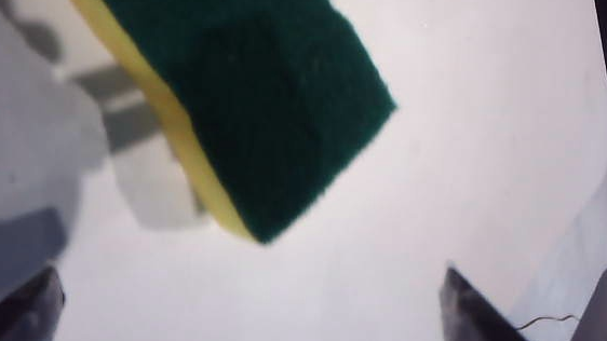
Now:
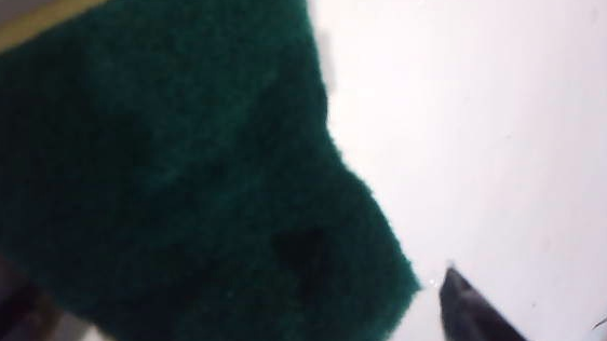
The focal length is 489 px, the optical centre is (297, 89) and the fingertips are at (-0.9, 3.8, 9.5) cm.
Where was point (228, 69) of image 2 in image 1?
out of view
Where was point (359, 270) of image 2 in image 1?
[348, 81]
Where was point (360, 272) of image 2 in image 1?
[349, 83]
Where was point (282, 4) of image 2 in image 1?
out of view
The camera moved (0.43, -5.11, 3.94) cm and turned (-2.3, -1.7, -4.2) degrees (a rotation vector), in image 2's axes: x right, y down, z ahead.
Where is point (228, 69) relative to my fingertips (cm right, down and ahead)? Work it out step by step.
Match in image 1: out of view, so can't triangulate
Depth by eye ≈ 9.0 cm
Right of the camera = (x - centre x) × depth / focal length = (228 - 297) × 9.0 / 489 = -1.3 cm
Down from the camera = (y - centre y) × depth / focal length = (69 - 89) × 9.0 / 489 = -0.4 cm
Offset = (right, down, depth) - fingertips = (-1.3, -0.4, 9.0) - (-0.9, 3.8, 9.5) = (-0.4, -4.2, -0.5) cm
Between the fingers? no
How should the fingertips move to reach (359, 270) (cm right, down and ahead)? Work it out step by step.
Match in image 1: (348, 81)
Lens distortion: small
With the camera's turn undone = (348, 81) rotated by (2.3, 1.7, 4.2) degrees = (364, 66)
Shift in y = 66 - 270 = -204 px
Pixels from centre = 66 - 89 = -23 px
Depth = (focal length × move down - pixels from centre × move ahead) / shift = (489 × (-5.11) - (-23) × 3.94) / (-204) = (-2498.79 - (-90.62)) / (-204) = -2408.17 / (-204) = 11.8 cm
Right of the camera = (x - centre x) × depth / focal length = (359 - 297) × 11.8 / 489 = 1.5 cm
Down from the camera = (y - centre y) × depth / focal length = (270 - 89) × 11.8 / 489 = 4.4 cm
Offset = (right, down, depth) - fingertips = (1.5, 4.4, 11.8) - (-0.9, 3.8, 9.5) = (2.4, 0.6, 2.3) cm
Between the fingers? no
